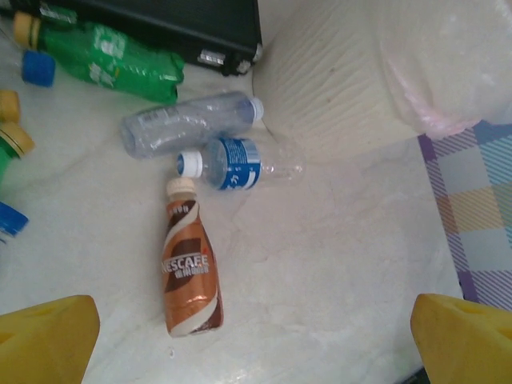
Treating the image as a 2D array with row 0 at the bottom, is the green bottle @ (x=94, y=52) in a lower-numbered row than the white-capped bottle @ (x=264, y=159)?
1: no
2: yes
1
Splitting the image with a vertical line between the green bottle @ (x=94, y=52) and the white-capped bottle @ (x=264, y=159), is the white-capped bottle @ (x=264, y=159) in the right or left part?
1: left
2: right
2
After rotating the picture a whole turn, is the white-capped bottle @ (x=264, y=159) on the right or left of the green bottle @ (x=94, y=52)?
1: right
2: left
1
Which is safer from a crop that removes the top part of the photo, the green bottle @ (x=94, y=52) or the white-capped bottle @ (x=264, y=159)?
1: the green bottle
2: the white-capped bottle
2
